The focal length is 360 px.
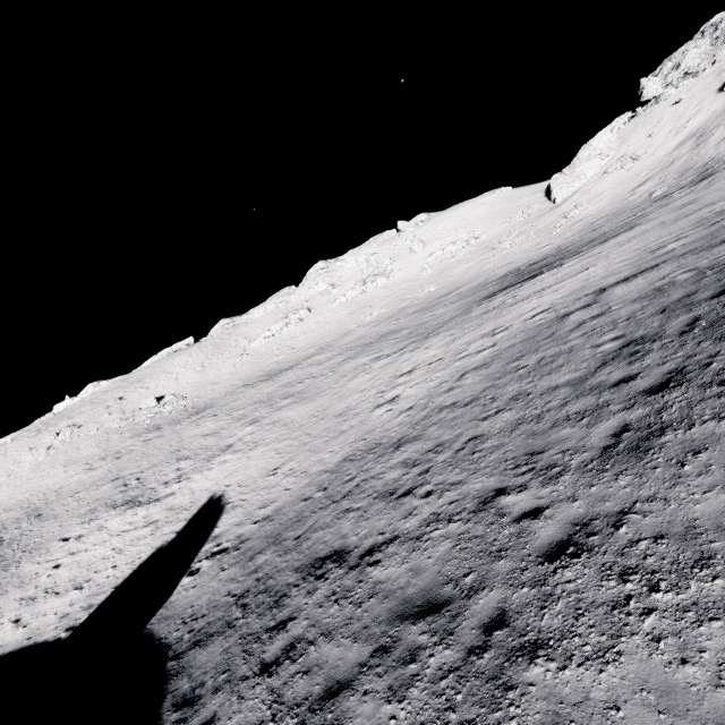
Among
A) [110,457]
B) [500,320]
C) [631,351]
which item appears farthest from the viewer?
[110,457]

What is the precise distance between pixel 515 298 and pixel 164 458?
3148 centimetres

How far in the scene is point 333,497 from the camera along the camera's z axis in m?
13.2

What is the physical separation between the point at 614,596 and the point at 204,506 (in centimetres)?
2150

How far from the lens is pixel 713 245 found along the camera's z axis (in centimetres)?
1223

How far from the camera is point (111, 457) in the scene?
41.0m

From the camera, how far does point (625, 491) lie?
5.46 m

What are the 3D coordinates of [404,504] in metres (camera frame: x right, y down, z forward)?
(1.11, 3.72, 9.48)

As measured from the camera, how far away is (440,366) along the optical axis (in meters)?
19.3

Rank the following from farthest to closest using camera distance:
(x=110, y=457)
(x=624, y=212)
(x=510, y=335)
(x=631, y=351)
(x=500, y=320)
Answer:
(x=110, y=457) > (x=624, y=212) > (x=500, y=320) > (x=510, y=335) > (x=631, y=351)

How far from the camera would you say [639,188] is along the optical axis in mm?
40406

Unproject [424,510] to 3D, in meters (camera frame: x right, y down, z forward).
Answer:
(1.48, 3.53, 8.66)

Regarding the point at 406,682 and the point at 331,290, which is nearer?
the point at 406,682

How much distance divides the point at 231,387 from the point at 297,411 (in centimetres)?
2625

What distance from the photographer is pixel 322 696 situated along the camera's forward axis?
18.6 ft

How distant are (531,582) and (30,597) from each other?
88.1 feet

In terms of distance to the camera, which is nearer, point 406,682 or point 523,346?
point 406,682

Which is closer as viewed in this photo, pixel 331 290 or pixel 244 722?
pixel 244 722

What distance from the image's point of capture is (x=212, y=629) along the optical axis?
32.8 feet

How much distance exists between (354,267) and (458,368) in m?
63.5

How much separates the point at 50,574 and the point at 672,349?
3102cm

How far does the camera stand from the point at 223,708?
6.83m

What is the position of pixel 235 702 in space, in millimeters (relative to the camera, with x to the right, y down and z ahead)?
(-2385, 6372, 6785)
